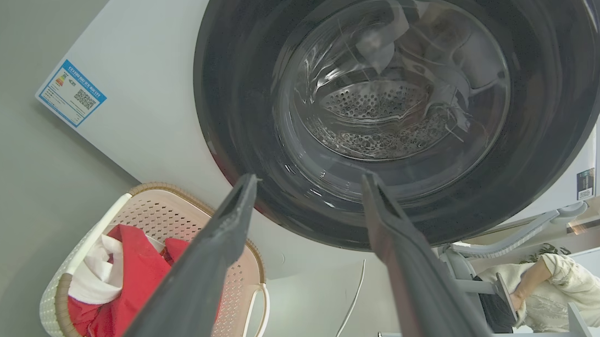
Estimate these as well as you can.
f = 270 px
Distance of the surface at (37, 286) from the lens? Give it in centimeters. I'd estimate 35.7 centimeters.
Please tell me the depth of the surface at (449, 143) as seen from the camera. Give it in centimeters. Somewhere near 38.6 centimeters.
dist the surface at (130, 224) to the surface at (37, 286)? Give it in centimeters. ~13.9 centimeters
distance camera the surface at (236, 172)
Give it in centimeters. Depth: 39.7 centimeters.
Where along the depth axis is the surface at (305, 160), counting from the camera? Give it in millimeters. Approximately 431 millimeters.
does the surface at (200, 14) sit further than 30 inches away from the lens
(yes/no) No
